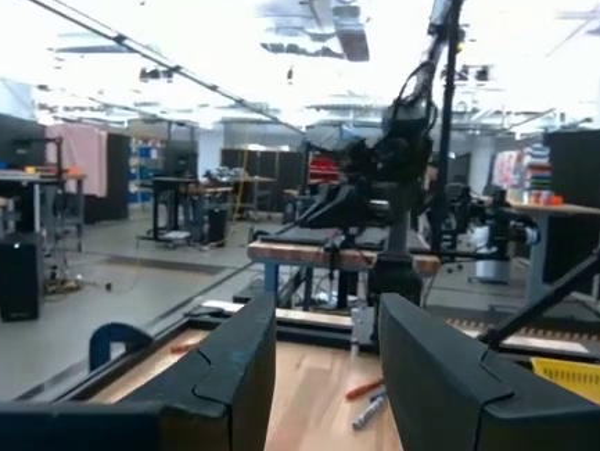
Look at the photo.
Question: Quick sanity check: the spot at x=262, y=126 more than 9.5 m out from the camera? Yes or no?
Answer: No

Question: What's the 3D distance the spot at x=578, y=114 to the spot at x=25, y=164? (in m) No need to be exact. Answer in a sentence.
Answer: It's about 5.7 m.

Question: what is distance of the spot at x=175, y=135 to the camera
(in m) No need to be exact. Answer in a sentence.
Answer: The camera is 5.8 m from the spot at x=175, y=135.

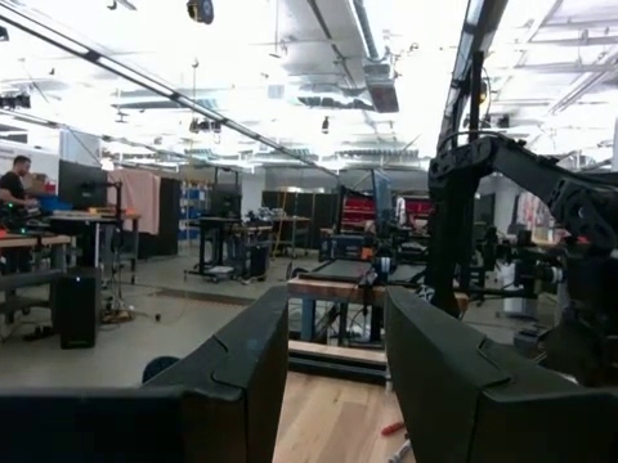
Question: Quick sanity check: the spot at x=220, y=118 more than 10 m out from the camera? Yes or no?
Answer: No

Question: What's the 3D distance the spot at x=220, y=118 to the spot at x=57, y=111? (in m) No need to be exact. Answer in a sentence.
Answer: It's about 2.1 m.

Question: what is distance of the spot at x=139, y=196 to the camera
(in m) No need to be exact. Answer in a sentence.
Answer: The camera is 5.4 m from the spot at x=139, y=196.

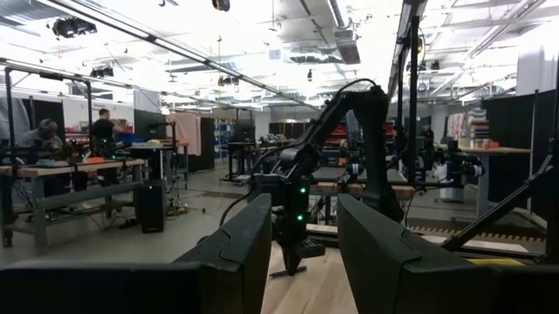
Question: Quick sanity check: the spot at x=316, y=209 more than 6 m out from the camera? Yes or no?
Answer: No

Question: What's the 3D distance the spot at x=223, y=132 to the spot at x=183, y=125? (in m) No need to be exact. Answer in a sentence.
Answer: It's about 0.9 m.

Question: what is distance of the spot at x=25, y=210 to the camera
(in m) No need to be exact. Answer in a sentence.
Answer: The camera is 2.9 m from the spot at x=25, y=210.

